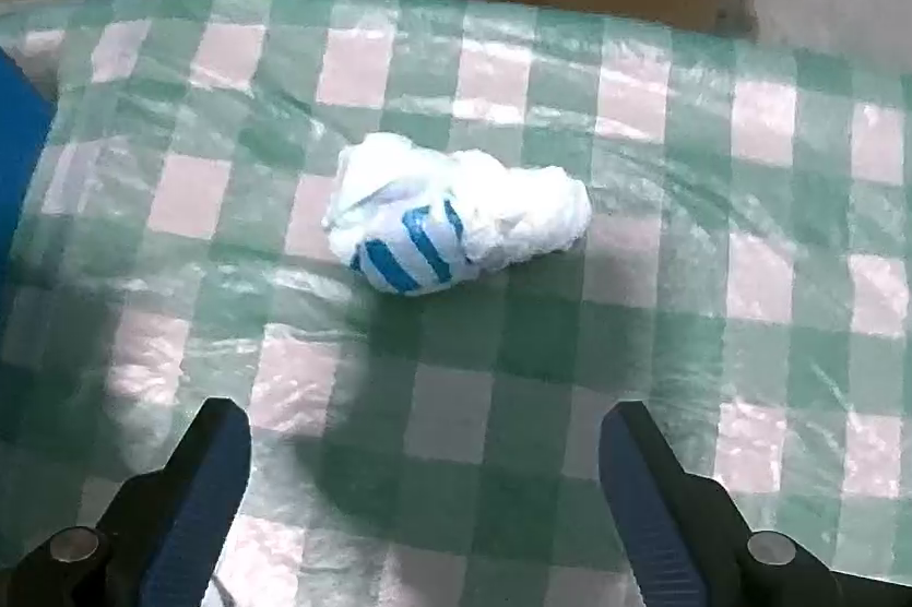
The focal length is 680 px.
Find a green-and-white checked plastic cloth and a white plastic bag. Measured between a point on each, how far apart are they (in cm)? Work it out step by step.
Green-and-white checked plastic cloth: pixel (881, 305), depth ≈ 24.1 cm
White plastic bag: pixel (421, 222), depth ≈ 22.1 cm
Offset across the image ≈ 20.0 cm
Depth offset = 24.1 - 22.1 = 2.0 cm
Distance = √(offset across the image² + depth offset²) = √(20.0² + 2.0²) = 20.1 cm
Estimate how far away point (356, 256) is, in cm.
22.2
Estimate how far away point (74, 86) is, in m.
0.294
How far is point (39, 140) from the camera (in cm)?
28.6
